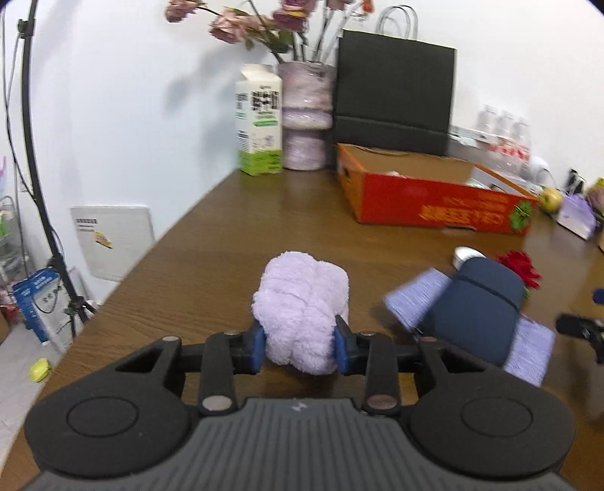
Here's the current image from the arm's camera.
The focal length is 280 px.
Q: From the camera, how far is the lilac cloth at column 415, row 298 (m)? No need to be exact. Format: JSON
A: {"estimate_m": 0.20}
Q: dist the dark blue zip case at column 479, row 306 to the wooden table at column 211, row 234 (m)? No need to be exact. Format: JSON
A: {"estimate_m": 0.29}
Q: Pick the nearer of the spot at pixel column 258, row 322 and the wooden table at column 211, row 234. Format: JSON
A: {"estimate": "spot at pixel column 258, row 322"}
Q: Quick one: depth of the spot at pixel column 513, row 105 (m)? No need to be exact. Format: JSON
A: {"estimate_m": 0.53}
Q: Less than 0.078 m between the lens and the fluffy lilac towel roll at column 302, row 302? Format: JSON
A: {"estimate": false}
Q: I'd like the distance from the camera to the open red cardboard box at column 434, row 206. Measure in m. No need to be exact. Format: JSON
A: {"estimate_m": 0.35}
